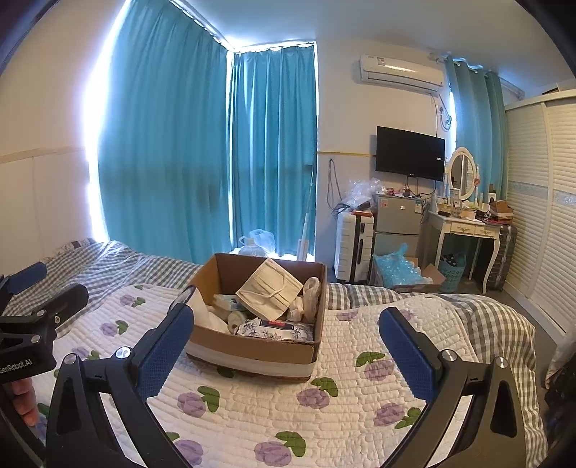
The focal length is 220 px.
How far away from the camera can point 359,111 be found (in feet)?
5.847

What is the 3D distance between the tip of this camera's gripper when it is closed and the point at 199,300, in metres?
0.231

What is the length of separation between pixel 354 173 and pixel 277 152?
2.605 feet

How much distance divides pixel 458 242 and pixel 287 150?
2004mm

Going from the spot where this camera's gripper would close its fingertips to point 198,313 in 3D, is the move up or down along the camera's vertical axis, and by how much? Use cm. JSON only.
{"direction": "down", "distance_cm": 6.8}

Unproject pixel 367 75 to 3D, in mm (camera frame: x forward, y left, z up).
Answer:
(1573, -773, 1590)

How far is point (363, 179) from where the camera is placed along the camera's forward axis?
195.3 centimetres

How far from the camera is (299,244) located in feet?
7.255

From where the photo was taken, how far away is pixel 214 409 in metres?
0.237

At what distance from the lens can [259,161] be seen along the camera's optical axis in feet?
7.158

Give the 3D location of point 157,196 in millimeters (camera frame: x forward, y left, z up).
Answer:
(1293, 866, 307)

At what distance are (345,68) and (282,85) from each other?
26.83 inches

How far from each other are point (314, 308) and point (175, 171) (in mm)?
1517

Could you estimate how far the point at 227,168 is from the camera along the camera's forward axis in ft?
7.063

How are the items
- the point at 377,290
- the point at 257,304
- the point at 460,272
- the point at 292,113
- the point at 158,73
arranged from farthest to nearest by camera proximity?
the point at 292,113
the point at 460,272
the point at 158,73
the point at 377,290
the point at 257,304

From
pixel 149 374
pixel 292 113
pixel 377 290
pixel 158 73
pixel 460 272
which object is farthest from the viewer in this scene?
pixel 292 113

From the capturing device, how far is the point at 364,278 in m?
1.829

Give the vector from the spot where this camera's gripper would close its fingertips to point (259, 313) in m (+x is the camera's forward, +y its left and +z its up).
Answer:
(0.225, 0.046, -0.081)

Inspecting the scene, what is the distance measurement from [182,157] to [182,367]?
1.585 m

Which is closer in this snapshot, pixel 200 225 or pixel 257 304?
pixel 257 304

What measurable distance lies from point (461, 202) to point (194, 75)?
2.681 m

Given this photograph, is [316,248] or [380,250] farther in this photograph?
[316,248]

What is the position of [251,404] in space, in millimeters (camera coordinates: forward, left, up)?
(251, 49, -231)

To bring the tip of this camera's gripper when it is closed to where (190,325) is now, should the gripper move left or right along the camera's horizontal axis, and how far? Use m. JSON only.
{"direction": "left", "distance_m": 0.049}

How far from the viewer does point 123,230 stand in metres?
1.040

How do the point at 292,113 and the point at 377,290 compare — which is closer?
the point at 377,290

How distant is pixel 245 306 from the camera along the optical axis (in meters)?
0.374
